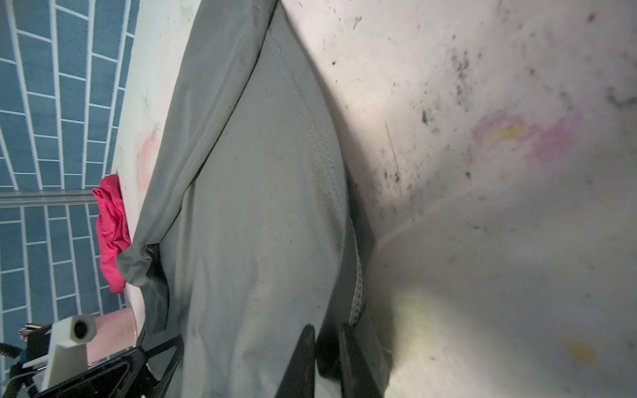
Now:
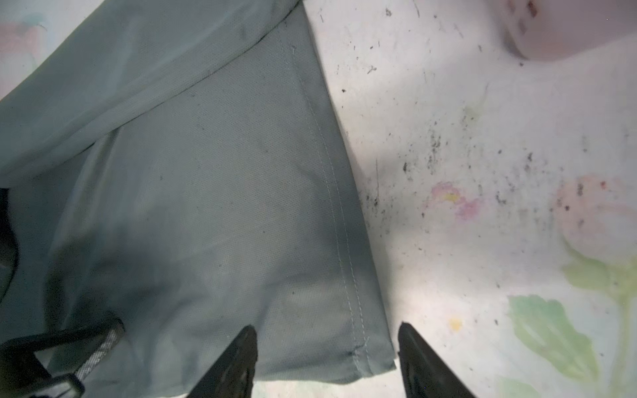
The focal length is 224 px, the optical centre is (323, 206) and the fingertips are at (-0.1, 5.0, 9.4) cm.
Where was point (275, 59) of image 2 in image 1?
[270, 67]
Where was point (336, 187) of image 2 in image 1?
[334, 173]
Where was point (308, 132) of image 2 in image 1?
[304, 123]
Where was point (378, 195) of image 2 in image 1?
[397, 167]
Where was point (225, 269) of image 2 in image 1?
[267, 285]
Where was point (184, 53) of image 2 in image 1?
[212, 100]
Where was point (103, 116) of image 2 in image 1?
[181, 174]
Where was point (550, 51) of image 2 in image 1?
out of view
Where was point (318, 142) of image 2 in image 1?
[312, 130]
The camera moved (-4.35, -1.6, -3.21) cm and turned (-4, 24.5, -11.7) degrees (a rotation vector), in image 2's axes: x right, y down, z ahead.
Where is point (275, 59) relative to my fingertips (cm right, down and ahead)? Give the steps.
Match in image 1: (270, 67)
Lens distortion: small
Without the rotation = (270, 67) rotated by (4, -24.5, 11.7) degrees = (186, -8)
Parallax in x = 186 − 275 = -89 px
Pixels from centre = 186 − 323 = -137 px
Depth = (focal length × move right − pixels from centre × move ahead) / parallax = (224 × (-4.35) − (-137) × (-3.21)) / (-89) = (-974.4 − 439.77) / (-89) = -1414.17 / (-89) = 15.9 cm
Right of the camera ≈ -3.4 cm
Down from the camera ≈ -9.9 cm
Offset = (right, down, depth) − fingertips = (-3.4, -9.9, 15.9) − (-0.1, 5.0, 9.4) = (-3.3, -14.9, 6.5) cm
Between the fingers? no
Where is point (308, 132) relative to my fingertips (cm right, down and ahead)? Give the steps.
Match in image 1: (304, 123)
Lens distortion: small
Without the rotation = (304, 123) rotated by (4, -24.5, 11.7) degrees = (219, 80)
Parallax in x = 219 − 308 = -89 px
Pixels from centre = 219 − 323 = -104 px
Depth = (focal length × move right − pixels from centre × move ahead) / parallax = (224 × (-4.35) − (-104) × (-3.21)) / (-89) = (-974.4 − 333.84) / (-89) = -1308.24 / (-89) = 14.7 cm
Right of the camera ≈ -1.0 cm
Down from the camera ≈ -4.6 cm
Offset = (right, down, depth) − fingertips = (-1.0, -4.6, 14.7) − (-0.1, 5.0, 9.4) = (-0.9, -9.6, 5.3) cm
Between the fingers? no
